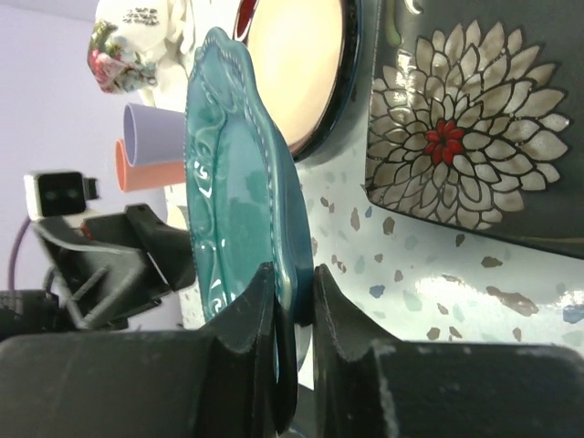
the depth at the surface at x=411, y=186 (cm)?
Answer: about 25.4 cm
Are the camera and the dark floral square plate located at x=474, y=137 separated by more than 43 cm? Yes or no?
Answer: no
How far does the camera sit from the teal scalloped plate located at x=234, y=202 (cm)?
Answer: about 22.5 cm
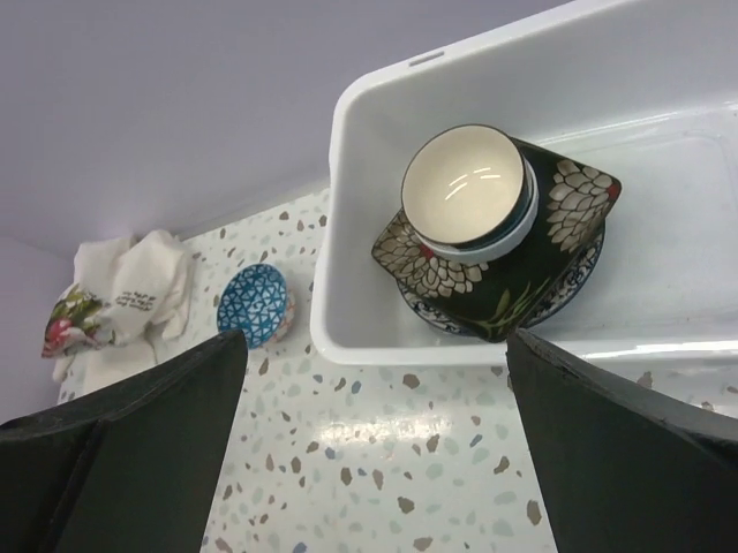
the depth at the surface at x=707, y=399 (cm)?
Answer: about 38.0 cm
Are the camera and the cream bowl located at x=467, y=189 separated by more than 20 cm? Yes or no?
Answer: yes
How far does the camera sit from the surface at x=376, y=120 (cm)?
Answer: about 50.9 cm
